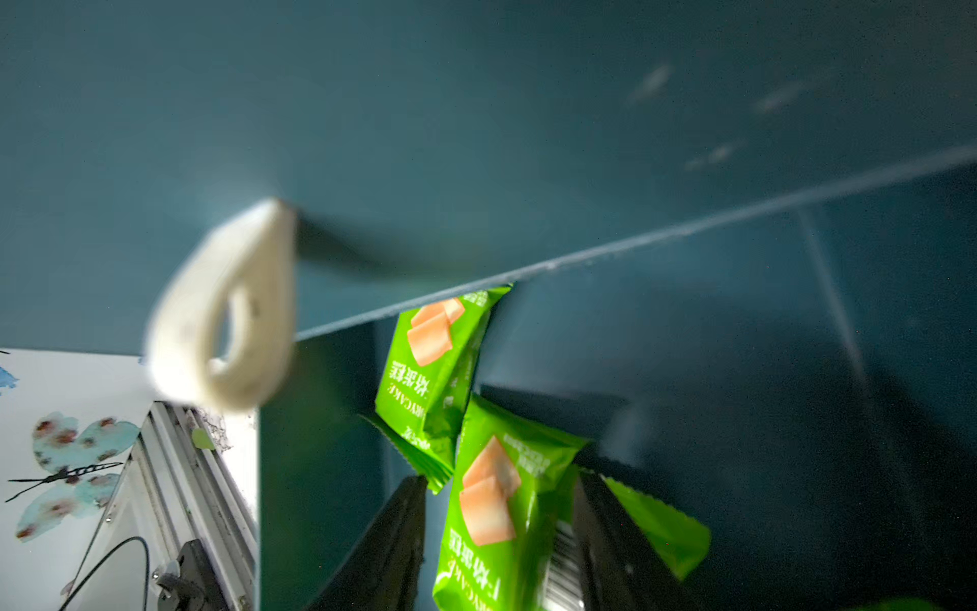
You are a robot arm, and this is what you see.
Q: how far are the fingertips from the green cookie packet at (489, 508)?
I'd put it at 0.2in.

